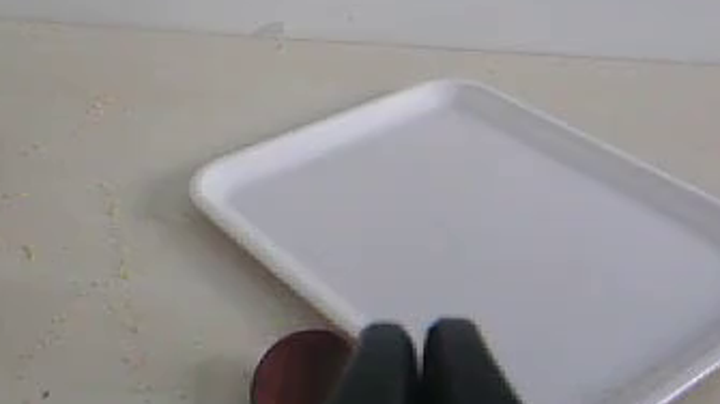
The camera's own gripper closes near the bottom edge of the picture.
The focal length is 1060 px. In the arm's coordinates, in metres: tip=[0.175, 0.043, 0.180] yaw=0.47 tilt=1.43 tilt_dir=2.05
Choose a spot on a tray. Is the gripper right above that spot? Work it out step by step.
Tray: pixel (441, 200)
Going straight down, the gripper lands: below the image
Offset right in the image ≈ 0.006 m
Offset up in the image ≈ 0.356 m
Image right, in the arm's axes = (cos(yaw), sin(yaw)) = (cos(0.47), sin(0.47)) = (0.892, 0.453)
Image up, in the arm's axes = (-sin(yaw), cos(yaw)) = (-0.453, 0.892)
Move = offset right × image right + offset up × image up = 0.006 × (0.892, 0.453) + 0.356 × (-0.453, 0.892) = (-0.156, 0.320) m
Goal = tip + move = (0.175, 0.043) + (-0.156, 0.320) = (0.019, 0.363) m
Distance to move = √((-0.156)² + 0.320²) = 0.356 m
Lined up (within 0.02 m)? 0.356 ≥ 0.02, so no
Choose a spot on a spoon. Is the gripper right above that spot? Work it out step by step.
Spoon: pixel (304, 364)
Going straight down, the gripper lands: below the image
Offset right in the image ≈ -0.048 m
Offset up in the image ≈ 0.213 m
Image right, in the arm's axes = (cos(yaw), sin(yaw)) = (cos(0.47), sin(0.47)) = (0.892, 0.453)
Image up, in the arm's axes = (-sin(yaw), cos(yaw)) = (-0.453, 0.892)
Move = offset right × image right + offset up × image up = -0.048 × (0.892, 0.453) + 0.213 × (-0.453, 0.892) = (-0.139, 0.168) m
Goal = tip + move = (0.175, 0.043) + (-0.139, 0.168) = (0.036, 0.211) m
Distance to move = √((-0.139)² + 0.168²) = 0.218 m
Lined up (within 0.02 m)? 0.218 ≥ 0.02, so no
